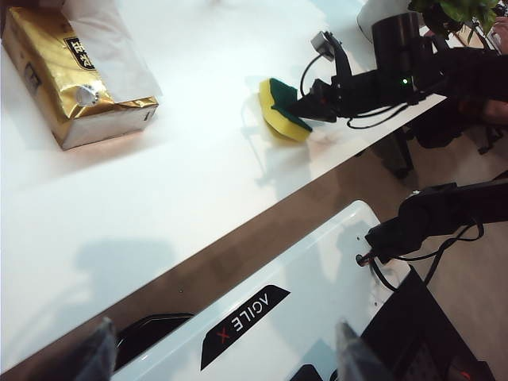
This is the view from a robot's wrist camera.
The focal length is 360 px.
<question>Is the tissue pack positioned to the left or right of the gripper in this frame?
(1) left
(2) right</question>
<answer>(1)</answer>
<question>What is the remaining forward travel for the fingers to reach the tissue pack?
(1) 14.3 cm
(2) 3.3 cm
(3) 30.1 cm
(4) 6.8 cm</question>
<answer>(3)</answer>
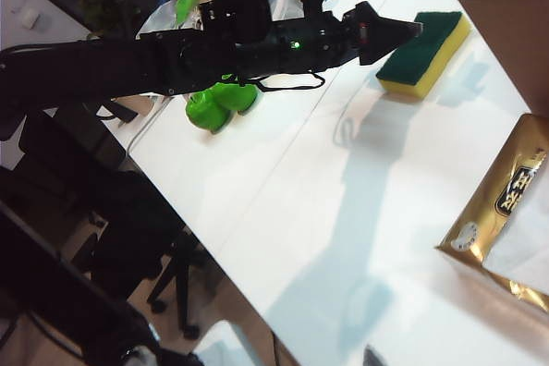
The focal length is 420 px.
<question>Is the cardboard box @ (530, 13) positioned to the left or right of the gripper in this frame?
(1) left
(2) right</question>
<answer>(2)</answer>
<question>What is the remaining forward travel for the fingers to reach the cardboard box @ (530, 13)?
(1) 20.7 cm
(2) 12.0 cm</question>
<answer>(1)</answer>
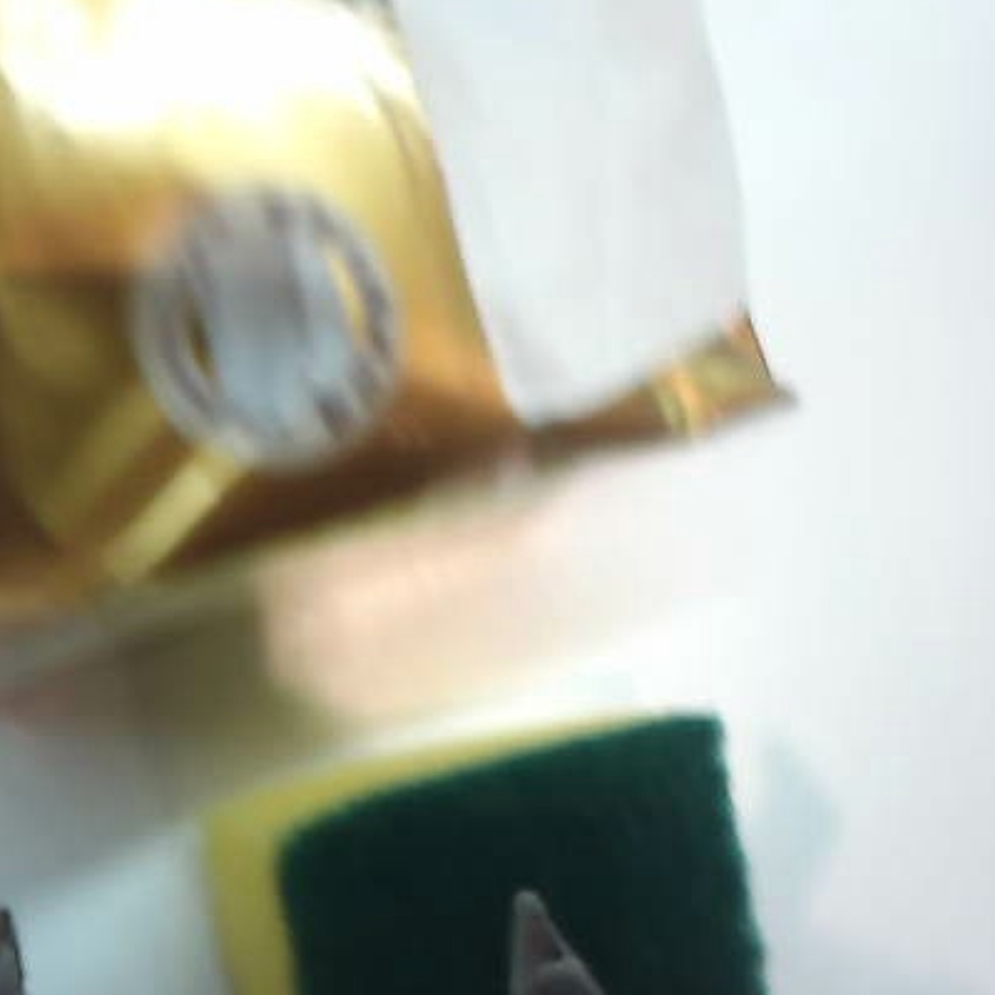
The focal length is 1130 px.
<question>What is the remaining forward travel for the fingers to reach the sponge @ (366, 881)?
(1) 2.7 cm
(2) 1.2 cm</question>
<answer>(1)</answer>
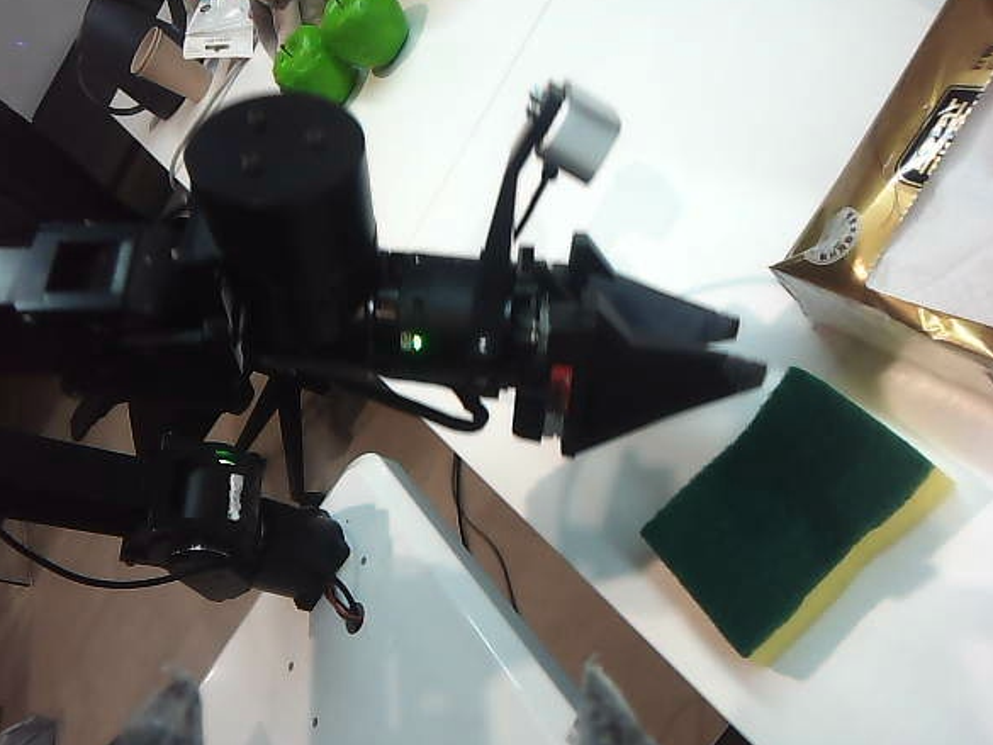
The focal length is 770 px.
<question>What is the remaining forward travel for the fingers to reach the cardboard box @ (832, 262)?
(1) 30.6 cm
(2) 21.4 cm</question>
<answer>(2)</answer>
